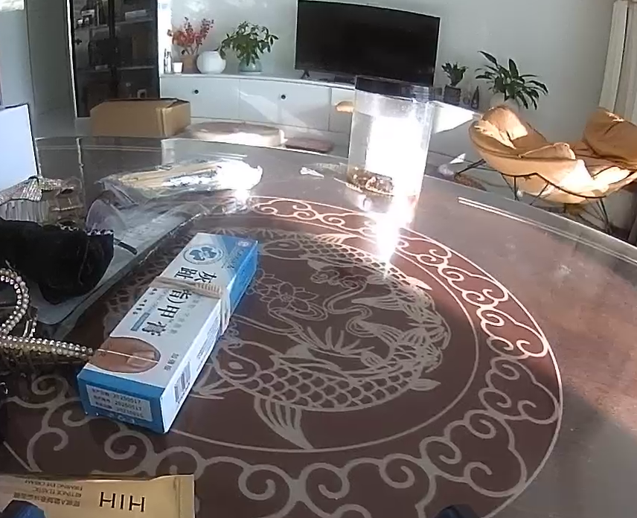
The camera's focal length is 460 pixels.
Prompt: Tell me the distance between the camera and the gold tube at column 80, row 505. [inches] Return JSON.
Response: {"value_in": 4.8}

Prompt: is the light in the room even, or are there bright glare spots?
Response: bright glare spots from sunlight

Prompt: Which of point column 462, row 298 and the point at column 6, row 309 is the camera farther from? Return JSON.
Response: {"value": "point column 462, row 298"}

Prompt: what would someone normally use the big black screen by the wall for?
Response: watching tv

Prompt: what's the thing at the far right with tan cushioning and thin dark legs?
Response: it's a padded lounge chair.

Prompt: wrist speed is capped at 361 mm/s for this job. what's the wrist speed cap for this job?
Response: the wrist speed is capped at 361 mm/s.

